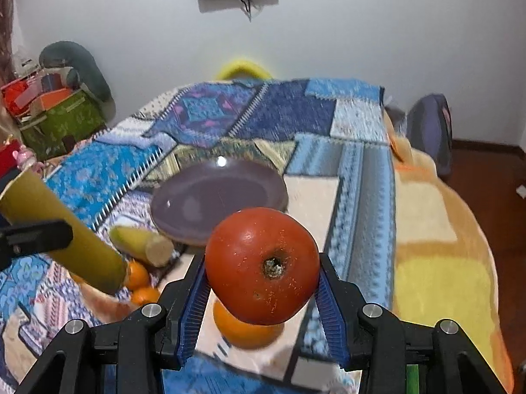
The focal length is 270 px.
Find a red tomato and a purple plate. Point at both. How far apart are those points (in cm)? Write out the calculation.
Red tomato: at (263, 266), depth: about 9.0 cm
Purple plate: at (220, 201), depth: about 38.0 cm
Gap across the image: about 5.9 cm
Depth gap = 38.0 - 9.0 = 29.0 cm
Total distance = sqrt(gap across the image^2 + depth gap^2) = sqrt(5.9^2 + 29.0^2) = 29.6 cm
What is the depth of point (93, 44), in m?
1.247
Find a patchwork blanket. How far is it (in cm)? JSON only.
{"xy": [310, 125], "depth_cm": 53.6}
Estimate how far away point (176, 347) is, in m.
0.062
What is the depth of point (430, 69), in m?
1.153
